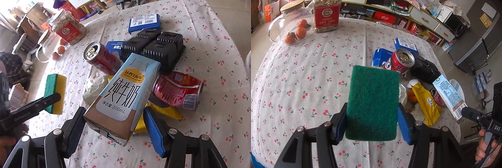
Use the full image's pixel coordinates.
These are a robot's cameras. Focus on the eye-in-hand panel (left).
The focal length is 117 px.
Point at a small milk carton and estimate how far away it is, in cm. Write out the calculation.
Position in the image: (124, 95)
Edge pixels: (106, 85), (144, 106)
Size in pixels = sqrt((144 - 106)^2 + (106 - 85)^2) = 43 px
Physical size: about 4.3 cm
Depth = focal length * physical size / size in pixels = 117 * 4.3 / 43 = 11.7 cm
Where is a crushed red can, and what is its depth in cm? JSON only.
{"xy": [179, 91], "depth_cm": 16.8}
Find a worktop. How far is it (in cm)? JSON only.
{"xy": [209, 40], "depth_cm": 19.7}
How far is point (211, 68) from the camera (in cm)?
17.6
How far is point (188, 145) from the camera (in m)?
0.06
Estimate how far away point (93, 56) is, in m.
0.23
